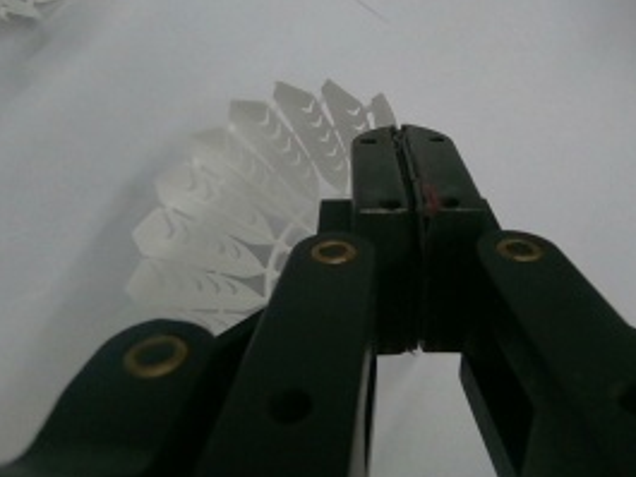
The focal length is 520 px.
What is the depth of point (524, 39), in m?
0.203
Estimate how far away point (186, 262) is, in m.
0.145
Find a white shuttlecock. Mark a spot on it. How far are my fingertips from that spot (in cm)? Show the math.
Where the fingertips would meet: at (393, 181), depth ≈ 10.8 cm
White shuttlecock: at (241, 195), depth ≈ 15.6 cm
Ahead = object depth - fingertip depth = 15.6 - 10.8 = 4.8 cm
Right of the fingertips ≈ -4.3 cm
Down from the fingertips ≈ 0.2 cm
Distance = sqrt(ahead^2 + right^2 + down^2) = sqrt(4.8^2 + (-4.3)^2 + 0.2^2) = 6.4 cm
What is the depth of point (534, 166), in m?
0.192
